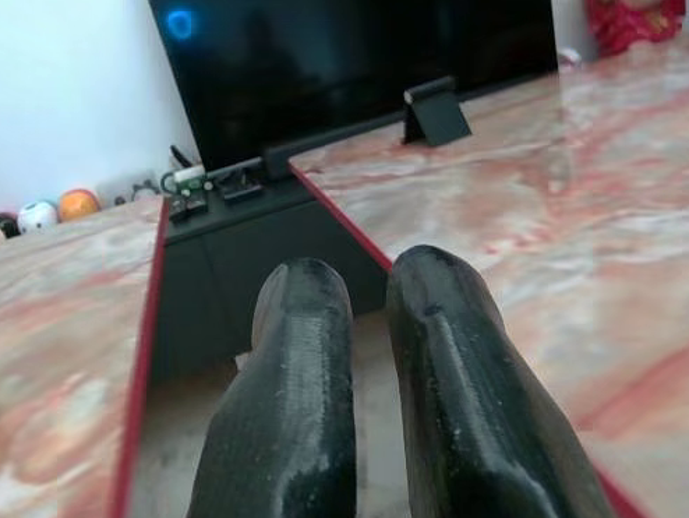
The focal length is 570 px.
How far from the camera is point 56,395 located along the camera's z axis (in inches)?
15.31

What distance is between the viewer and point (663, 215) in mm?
411

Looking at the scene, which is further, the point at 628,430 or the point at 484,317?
the point at 628,430

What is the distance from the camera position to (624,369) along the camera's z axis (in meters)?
0.28

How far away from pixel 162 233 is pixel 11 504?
482 mm

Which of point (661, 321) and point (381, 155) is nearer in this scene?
point (661, 321)

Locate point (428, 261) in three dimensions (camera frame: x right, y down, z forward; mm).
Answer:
(13, 0, 91)

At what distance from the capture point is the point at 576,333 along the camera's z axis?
1.024 feet

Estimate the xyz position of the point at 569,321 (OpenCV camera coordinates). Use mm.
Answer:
(128, 36, 323)

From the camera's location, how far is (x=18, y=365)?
450 mm

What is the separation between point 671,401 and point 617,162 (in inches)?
13.47

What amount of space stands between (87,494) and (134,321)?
0.20 m

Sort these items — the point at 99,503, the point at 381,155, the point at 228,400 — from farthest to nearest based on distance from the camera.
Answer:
the point at 381,155, the point at 99,503, the point at 228,400

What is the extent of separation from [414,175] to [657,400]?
44.5 cm

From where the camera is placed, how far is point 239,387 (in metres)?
0.07

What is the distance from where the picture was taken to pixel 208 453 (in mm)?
67

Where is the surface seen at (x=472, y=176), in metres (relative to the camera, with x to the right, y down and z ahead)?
(0.137, -0.088, 0.609)

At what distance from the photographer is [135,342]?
0.44m

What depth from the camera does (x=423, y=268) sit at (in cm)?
8.9

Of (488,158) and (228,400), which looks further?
(488,158)

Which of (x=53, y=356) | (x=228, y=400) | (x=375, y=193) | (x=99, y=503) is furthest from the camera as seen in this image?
(x=375, y=193)

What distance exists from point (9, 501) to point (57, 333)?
22.0 cm
